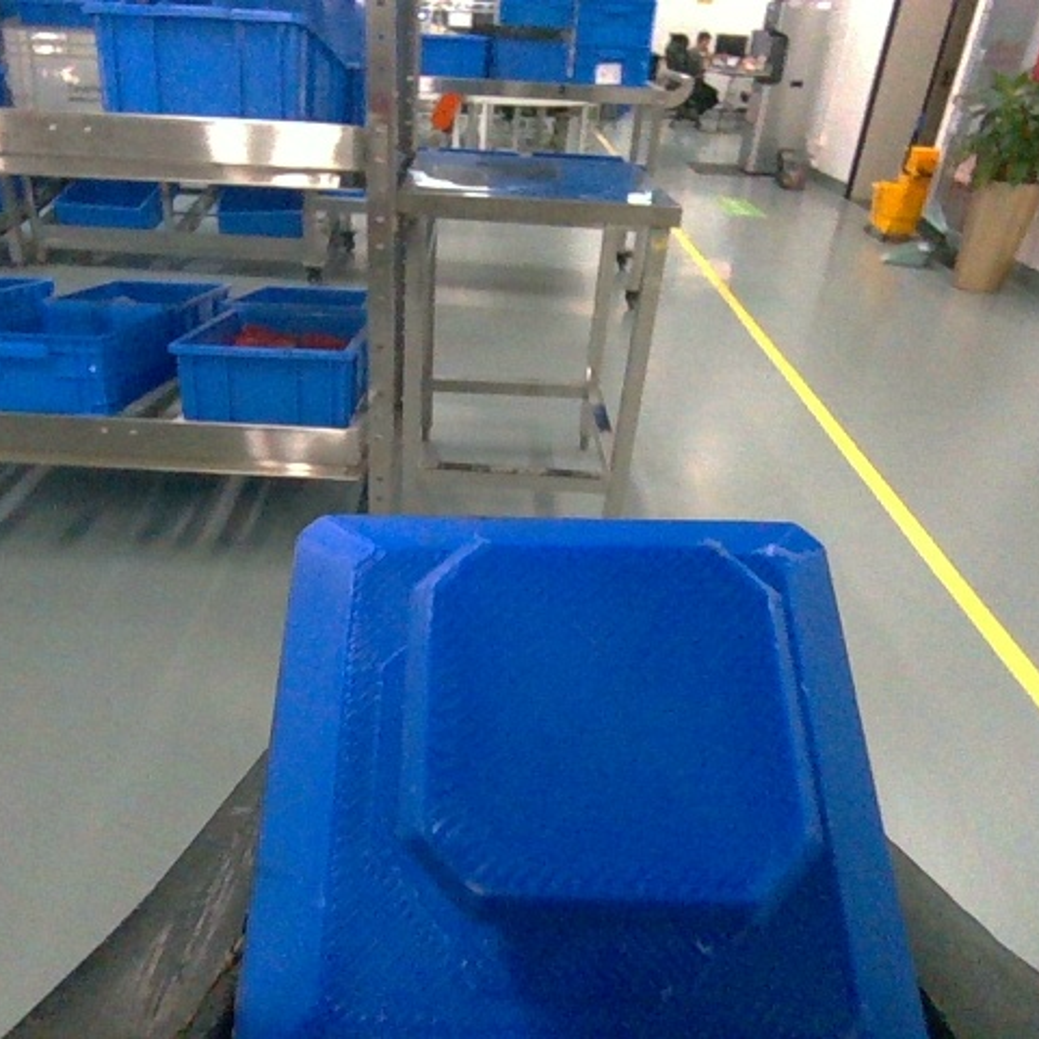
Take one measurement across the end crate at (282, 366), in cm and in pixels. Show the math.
Actual size ≈ 35.7 cm
Opposite edges: (177, 362), (363, 370)
Apparent size = √((363 - 177)² + (370 - 362)²) = 186 px
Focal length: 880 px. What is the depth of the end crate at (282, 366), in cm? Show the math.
Distance from the camera = focal length × actual size / apparent size = 880 × 35.7 / 186 = 168.9 cm
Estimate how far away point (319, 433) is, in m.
1.709
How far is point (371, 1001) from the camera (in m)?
0.059
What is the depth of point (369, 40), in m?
1.462
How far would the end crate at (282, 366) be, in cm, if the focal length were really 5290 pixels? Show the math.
Distance from the camera = focal length × actual size / apparent size = 5290 × 35.7 / 186 = 1015.3 cm
